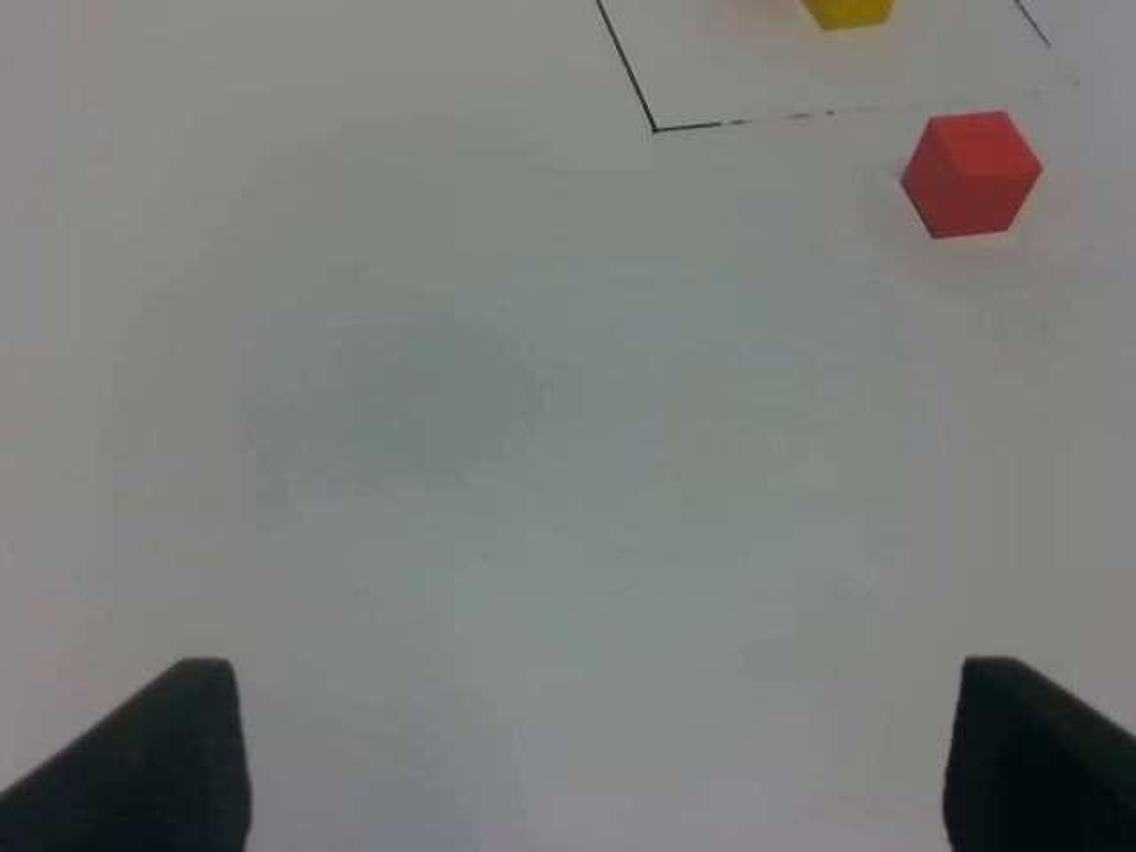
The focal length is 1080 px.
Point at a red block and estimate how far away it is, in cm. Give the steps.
Pixel: (971, 173)
Opposite edges: (902, 182), (1041, 166)
Span in pixels = √((1041 − 902)² + (182 − 166)²) = 140 px
True span ≈ 6.0 cm
Depth = focal length × true span / span in pixels = 1080 × 6.0 / 140 = 46.3 cm
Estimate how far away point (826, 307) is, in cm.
45.3
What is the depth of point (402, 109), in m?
0.505
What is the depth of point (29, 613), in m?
0.352
